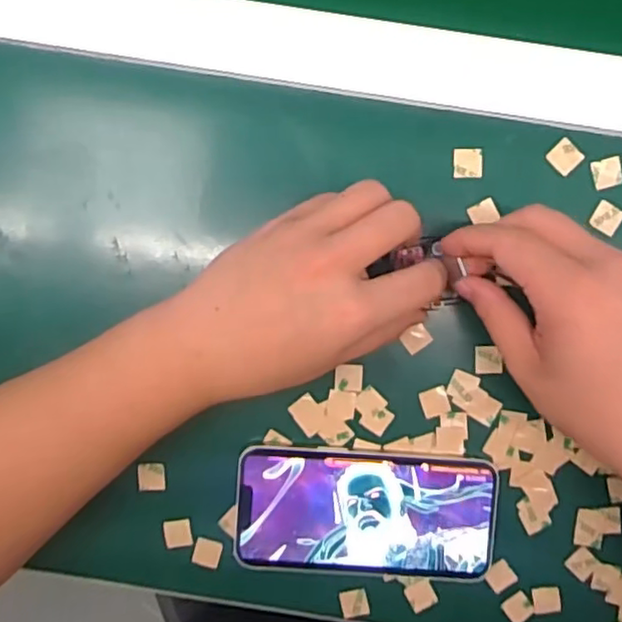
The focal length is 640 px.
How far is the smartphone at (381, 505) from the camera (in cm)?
36.5
